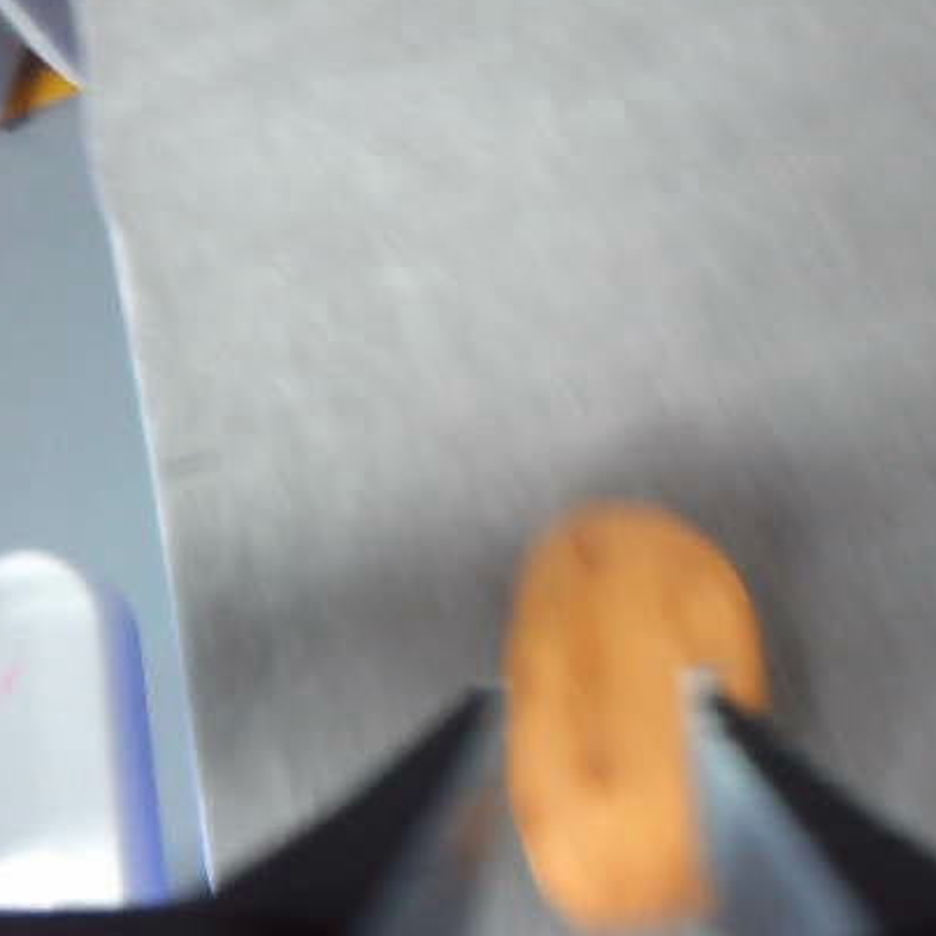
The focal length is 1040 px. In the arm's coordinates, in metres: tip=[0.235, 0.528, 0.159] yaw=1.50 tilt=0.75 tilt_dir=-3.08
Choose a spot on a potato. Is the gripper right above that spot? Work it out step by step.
Potato: pixel (625, 709)
Where the gripper would land: (652, 788)
Error right in the picture ≈ -0.005 m
Error up in the picture ≈ 0.016 m
Picture right, in the arm's axes = (cos(yaw), sin(yaw)) = (cos(1.50), sin(1.50)) = (0.071, 0.997)
Picture up, in the arm's axes = (-sin(yaw), cos(yaw)) = (-0.997, 0.071)
Move = error right * picture right + error up * picture up = -0.005 * (0.071, 0.997) + 0.016 * (-0.997, 0.071) = (-0.016, -0.004) m
Target = tip + move = (0.235, 0.528) + (-0.016, -0.004) = (0.219, 0.524) m
Distance to move = sqrt((-0.016)^2 + (-0.004)^2) = 0.016 m
Lined up (within 0.02 m)? 0.016 < 0.02, so yes
